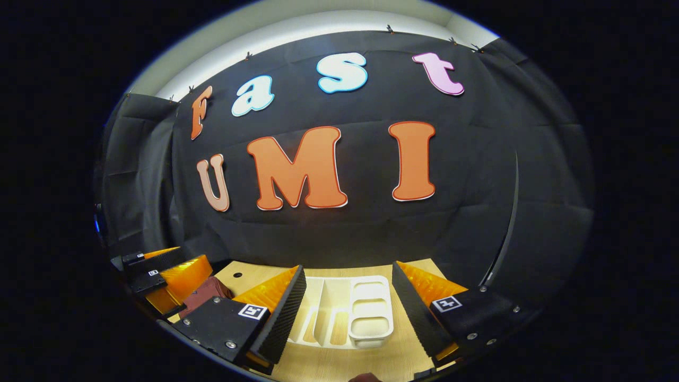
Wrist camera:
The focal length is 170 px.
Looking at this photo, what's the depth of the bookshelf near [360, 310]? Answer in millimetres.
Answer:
361 mm
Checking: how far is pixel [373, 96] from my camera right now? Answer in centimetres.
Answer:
49.5 cm
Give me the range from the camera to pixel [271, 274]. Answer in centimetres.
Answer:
74.2 cm
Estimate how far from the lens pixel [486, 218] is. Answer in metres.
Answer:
0.548 m
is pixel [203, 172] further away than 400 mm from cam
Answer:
Yes
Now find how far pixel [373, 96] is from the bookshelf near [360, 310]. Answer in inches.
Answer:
29.6 in
